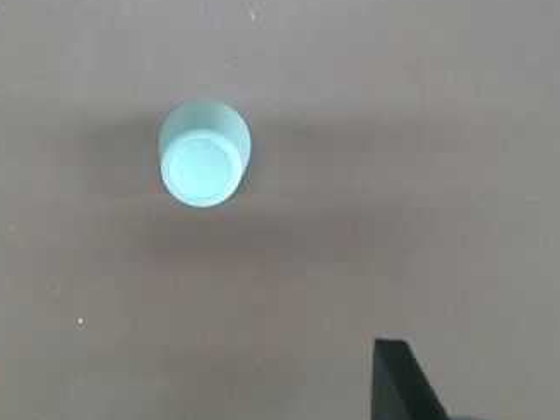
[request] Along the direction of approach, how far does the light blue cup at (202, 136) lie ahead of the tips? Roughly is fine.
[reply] ~30 cm
